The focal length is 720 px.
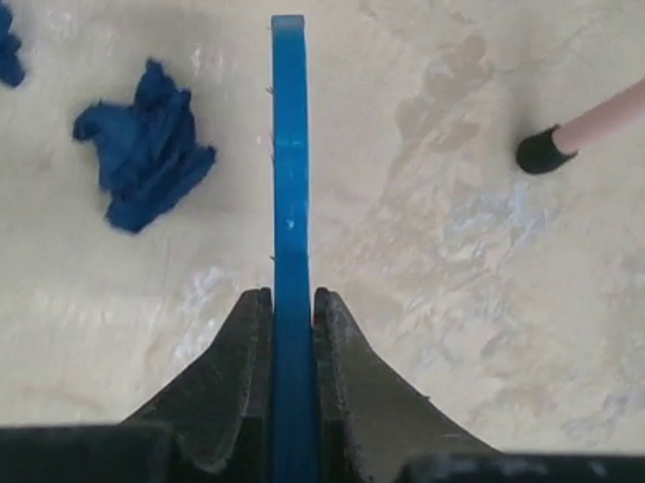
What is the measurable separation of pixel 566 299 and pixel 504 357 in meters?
0.050

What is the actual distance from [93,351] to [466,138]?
18.8 centimetres

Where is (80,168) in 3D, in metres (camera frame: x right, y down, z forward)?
(-0.085, -0.026, 0.250)

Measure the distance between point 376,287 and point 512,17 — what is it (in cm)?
13.9

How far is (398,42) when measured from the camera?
30.2 centimetres

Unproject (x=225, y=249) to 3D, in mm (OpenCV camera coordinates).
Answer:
(-39, 3, 288)

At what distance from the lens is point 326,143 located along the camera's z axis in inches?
11.75

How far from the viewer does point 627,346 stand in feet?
1.476

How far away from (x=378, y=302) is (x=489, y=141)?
93 mm

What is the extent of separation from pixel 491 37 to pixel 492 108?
1.30 inches

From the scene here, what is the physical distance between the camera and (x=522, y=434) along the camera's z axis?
1.381ft

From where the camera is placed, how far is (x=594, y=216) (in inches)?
15.69

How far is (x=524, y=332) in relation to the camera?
39.6 centimetres

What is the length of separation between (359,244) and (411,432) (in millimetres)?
240

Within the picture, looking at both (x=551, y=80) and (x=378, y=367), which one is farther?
(x=551, y=80)

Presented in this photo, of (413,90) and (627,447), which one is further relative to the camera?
(627,447)

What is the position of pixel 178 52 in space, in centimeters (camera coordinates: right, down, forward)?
(-5.2, -6.8, 25.6)

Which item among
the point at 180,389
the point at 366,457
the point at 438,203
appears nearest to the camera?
the point at 366,457

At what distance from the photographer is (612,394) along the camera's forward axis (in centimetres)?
45.6

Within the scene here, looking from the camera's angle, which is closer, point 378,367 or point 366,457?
point 366,457

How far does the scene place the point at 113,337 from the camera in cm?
27.4

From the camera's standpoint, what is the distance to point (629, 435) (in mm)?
480

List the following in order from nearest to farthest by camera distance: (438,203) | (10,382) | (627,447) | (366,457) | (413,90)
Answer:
(366,457), (10,382), (413,90), (438,203), (627,447)
